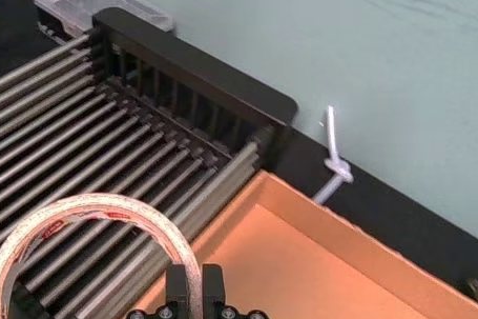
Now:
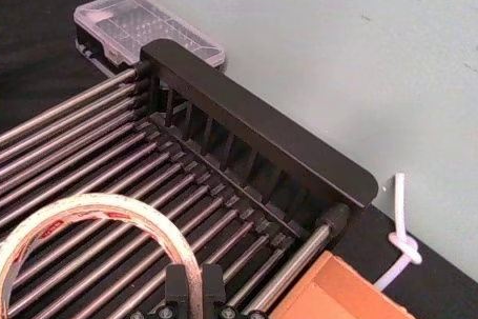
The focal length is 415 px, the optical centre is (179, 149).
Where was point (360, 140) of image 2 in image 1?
[295, 82]
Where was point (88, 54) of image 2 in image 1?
[50, 33]
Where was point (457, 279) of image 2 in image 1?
[385, 192]
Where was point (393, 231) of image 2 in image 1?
[328, 156]
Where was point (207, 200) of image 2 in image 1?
[162, 145]
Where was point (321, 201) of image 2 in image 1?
[255, 128]
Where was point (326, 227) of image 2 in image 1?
[254, 145]
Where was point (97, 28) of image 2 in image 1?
[55, 8]
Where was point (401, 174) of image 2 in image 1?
[330, 108]
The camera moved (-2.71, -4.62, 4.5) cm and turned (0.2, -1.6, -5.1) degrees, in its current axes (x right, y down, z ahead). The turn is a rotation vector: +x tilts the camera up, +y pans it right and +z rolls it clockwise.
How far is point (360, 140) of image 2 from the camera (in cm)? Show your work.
In image 1: (295, 82)
Lens distortion: small
Without the rotation = (295, 82) rotated by (-0.2, 1.6, 5.1) degrees = (313, 94)
Shift in x = 313 − 360 = -47 px
Pixels from centre = 313 − 179 = 134 px
Depth = (focal length × move right − pixels from centre × move ahead) / shift = (415 × (-2.71) − 134 × 4.5) / (-47) = (-1124.65 − 603) / (-47) = -1727.65 / (-47) = 36.8 cm
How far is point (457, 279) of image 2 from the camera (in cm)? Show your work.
In image 1: (385, 192)
Lens distortion: small
Without the rotation = (385, 192) rotated by (-0.2, 1.6, 5.1) degrees = (395, 213)
Shift in y = 213 − 279 = -66 px
Pixels from centre = 213 − 149 = 64 px
Depth = (focal length × move down − pixels from centre × move ahead) / shift = (415 × (-4.62) − 64 × 4.5) / (-66) = (-1917.3 − 288) / (-66) = -2205.3 / (-66) = 33.4 cm
